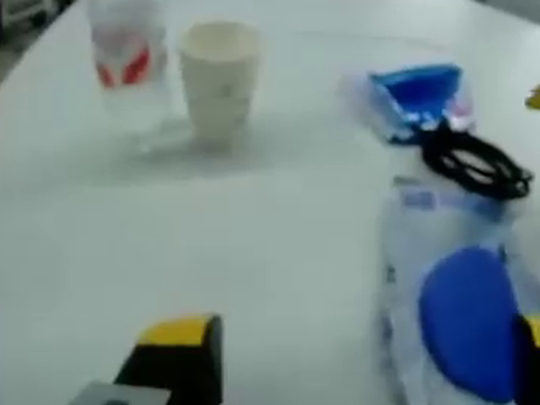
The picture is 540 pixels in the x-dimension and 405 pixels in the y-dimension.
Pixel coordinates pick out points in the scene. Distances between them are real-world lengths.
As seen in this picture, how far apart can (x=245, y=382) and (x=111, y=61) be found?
206mm

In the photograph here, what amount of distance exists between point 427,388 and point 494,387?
4.3cm

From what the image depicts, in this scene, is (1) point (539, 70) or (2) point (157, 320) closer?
(2) point (157, 320)

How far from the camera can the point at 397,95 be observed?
0.293 meters

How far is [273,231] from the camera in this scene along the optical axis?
0.216 meters

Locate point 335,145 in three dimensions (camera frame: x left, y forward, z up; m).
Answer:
(-0.055, 0.277, 0.049)

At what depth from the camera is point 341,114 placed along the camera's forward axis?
30.7 cm

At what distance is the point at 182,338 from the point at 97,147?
22.3 cm

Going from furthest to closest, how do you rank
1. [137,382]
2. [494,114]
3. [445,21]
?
[445,21] → [494,114] → [137,382]

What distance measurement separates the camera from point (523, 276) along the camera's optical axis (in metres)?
0.188

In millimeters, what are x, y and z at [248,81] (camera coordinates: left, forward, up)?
(19, 226, 84)

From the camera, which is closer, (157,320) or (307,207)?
(157,320)

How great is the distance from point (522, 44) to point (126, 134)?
39.12 inches

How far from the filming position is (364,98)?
33.1 cm

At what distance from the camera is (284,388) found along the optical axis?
5.98 inches

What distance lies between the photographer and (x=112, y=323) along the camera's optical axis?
168mm

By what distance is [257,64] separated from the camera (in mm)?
223

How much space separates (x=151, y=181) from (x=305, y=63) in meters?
0.241

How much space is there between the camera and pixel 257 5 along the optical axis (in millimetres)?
520

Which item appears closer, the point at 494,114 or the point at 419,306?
the point at 419,306

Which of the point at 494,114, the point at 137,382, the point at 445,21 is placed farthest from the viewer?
the point at 445,21

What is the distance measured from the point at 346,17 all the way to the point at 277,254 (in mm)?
494

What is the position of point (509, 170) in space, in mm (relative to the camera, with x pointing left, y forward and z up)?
(-223, 252, 29)
